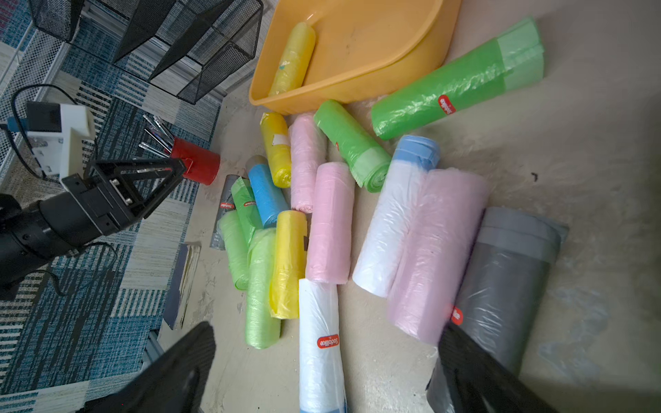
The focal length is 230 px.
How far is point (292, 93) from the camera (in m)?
0.336
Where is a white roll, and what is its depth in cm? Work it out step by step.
Pixel: (322, 376)
Opposite edges: (299, 346), (339, 345)
Apparent size = √((339 − 299)² + (346 − 345)²) = 40 px
Real size ≈ 4.3 cm
Depth = focal length × real size ÷ apparent size = 230 × 4.3 ÷ 40 = 24.7 cm
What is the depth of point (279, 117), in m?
0.430
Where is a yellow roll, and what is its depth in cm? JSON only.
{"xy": [292, 222], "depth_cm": 32.5}
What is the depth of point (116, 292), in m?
0.631
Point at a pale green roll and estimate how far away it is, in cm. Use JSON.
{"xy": [262, 327], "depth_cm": 30.9}
